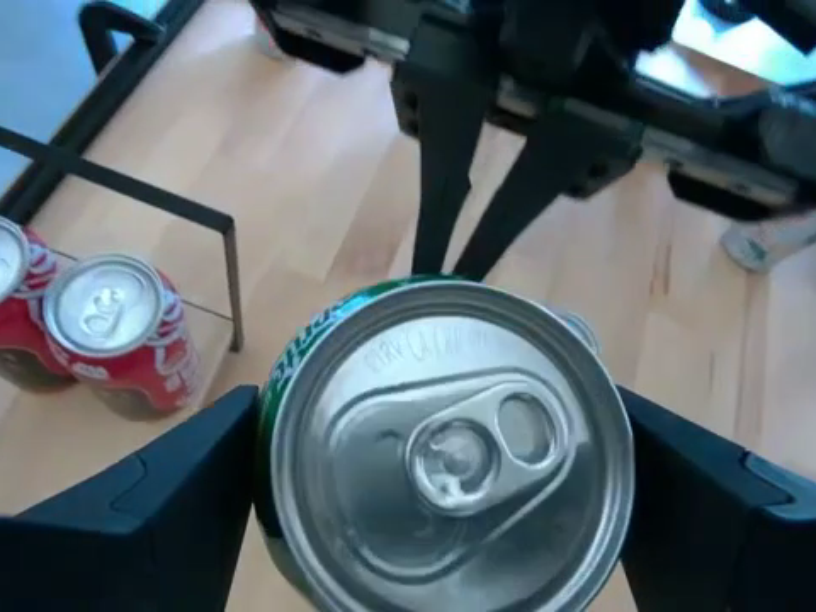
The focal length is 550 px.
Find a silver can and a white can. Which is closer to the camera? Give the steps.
Silver can: at (454, 442), depth ≈ 8.0 cm
White can: at (760, 243), depth ≈ 51.7 cm
Compare the depths: 8.0 < 51.7
Closer to the camera: silver can
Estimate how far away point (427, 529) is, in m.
0.078
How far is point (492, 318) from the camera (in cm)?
8.7
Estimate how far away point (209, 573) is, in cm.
7.6
